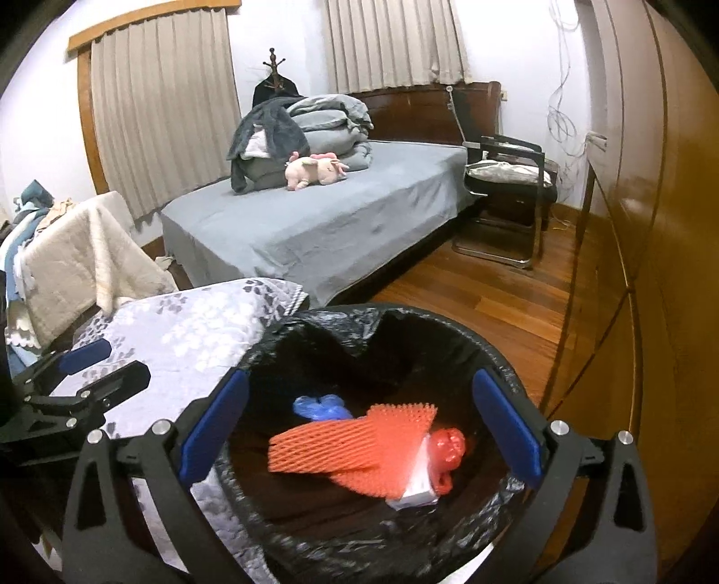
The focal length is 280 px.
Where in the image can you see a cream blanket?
[90,252]

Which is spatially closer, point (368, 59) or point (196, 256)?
point (196, 256)

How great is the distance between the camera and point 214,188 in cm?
175.2

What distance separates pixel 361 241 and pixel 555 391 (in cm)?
83.8

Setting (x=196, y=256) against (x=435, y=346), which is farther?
(x=196, y=256)

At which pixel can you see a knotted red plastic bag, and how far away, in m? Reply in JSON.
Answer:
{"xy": [450, 449], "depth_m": 0.273}

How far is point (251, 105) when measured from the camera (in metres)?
2.239

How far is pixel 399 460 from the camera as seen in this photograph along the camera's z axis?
0.904ft

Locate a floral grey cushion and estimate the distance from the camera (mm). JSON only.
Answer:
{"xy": [193, 324], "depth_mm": 429}

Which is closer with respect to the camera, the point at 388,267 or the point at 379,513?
the point at 379,513

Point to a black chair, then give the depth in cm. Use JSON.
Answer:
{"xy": [508, 180], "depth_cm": 108.9}

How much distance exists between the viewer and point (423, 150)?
1.704m

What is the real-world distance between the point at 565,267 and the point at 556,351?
696 millimetres

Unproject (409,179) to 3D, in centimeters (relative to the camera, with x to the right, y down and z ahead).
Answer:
(22.5, -54.3, 120.7)

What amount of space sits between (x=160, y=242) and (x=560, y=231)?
3444mm

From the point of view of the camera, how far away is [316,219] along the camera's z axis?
89.6cm

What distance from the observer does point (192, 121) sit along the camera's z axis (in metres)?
1.845

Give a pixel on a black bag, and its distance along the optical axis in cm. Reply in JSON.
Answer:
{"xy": [448, 325], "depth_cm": 34.2}

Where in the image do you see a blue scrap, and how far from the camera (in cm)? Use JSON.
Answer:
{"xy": [321, 407], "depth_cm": 34.4}

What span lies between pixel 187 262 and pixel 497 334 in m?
1.643

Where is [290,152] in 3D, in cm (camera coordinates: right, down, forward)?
(-37.0, -74.2, 126.4)

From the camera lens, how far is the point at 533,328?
0.957 m

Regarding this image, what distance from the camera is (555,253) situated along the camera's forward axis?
1375mm
